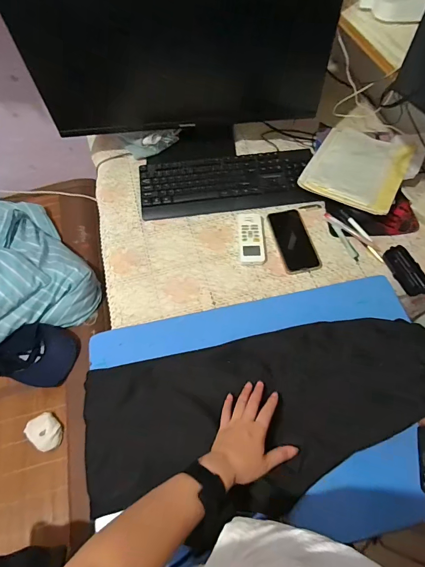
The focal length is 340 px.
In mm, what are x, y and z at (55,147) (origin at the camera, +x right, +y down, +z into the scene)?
(-582, -505, 1249)

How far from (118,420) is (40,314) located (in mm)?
566

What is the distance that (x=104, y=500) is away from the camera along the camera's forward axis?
49.4 centimetres

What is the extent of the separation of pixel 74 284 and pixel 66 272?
0.043 meters

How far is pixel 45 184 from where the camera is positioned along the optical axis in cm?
136.7

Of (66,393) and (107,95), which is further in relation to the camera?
(66,393)

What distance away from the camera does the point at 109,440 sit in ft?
1.743

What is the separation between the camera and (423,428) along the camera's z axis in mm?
415

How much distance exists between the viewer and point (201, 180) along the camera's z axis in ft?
2.693

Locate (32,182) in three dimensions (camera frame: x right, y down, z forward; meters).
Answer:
(-0.716, -0.402, 1.335)

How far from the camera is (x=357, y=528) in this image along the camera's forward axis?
433 mm

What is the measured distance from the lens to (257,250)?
73.7cm

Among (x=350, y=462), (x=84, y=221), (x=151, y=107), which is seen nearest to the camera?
(x=350, y=462)

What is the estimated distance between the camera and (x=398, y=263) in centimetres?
71.3

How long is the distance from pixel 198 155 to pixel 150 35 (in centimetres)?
28.5

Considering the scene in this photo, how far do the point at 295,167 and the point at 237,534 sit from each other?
74.2 centimetres

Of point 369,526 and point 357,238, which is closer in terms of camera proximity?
point 369,526

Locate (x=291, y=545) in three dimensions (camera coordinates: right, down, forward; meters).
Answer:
(0.070, 0.234, 0.300)

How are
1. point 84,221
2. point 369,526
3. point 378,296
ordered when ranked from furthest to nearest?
point 84,221
point 378,296
point 369,526

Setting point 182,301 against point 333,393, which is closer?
point 333,393

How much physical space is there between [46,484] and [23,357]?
1.112ft

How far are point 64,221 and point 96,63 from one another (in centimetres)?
62.0

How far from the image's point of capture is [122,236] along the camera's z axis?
2.557ft
